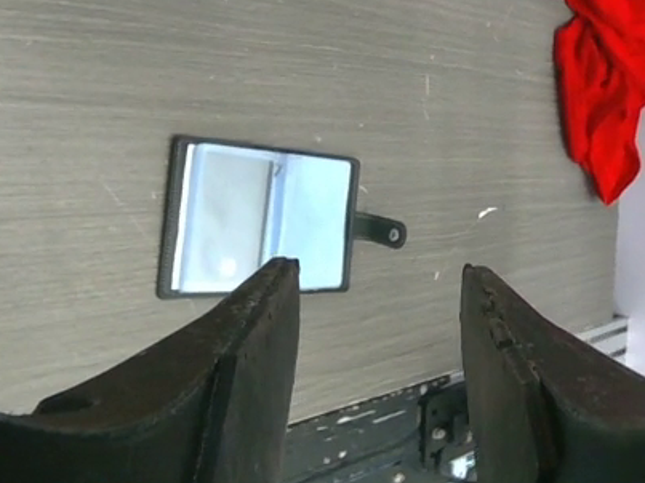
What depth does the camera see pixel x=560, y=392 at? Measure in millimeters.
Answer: 75 millimeters
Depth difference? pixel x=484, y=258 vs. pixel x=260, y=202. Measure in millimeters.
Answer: 188 millimeters
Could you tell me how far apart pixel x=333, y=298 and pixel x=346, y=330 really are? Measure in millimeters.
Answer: 31 millimeters
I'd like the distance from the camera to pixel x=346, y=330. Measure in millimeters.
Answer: 559 millimeters
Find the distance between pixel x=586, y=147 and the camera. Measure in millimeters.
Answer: 740 millimeters
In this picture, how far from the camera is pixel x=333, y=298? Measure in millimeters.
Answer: 546 millimeters
